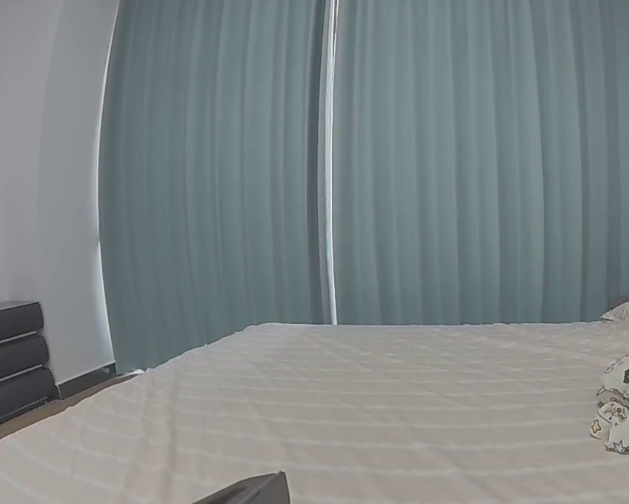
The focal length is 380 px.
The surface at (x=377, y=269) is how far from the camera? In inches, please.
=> 75.2 in
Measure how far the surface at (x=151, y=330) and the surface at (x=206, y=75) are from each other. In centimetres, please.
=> 150.7 cm
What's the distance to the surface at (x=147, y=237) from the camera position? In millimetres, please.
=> 2397 mm
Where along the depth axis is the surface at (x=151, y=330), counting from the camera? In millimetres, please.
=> 2419 mm
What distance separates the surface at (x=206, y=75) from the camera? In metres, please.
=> 2.226 m
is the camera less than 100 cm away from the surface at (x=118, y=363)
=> No
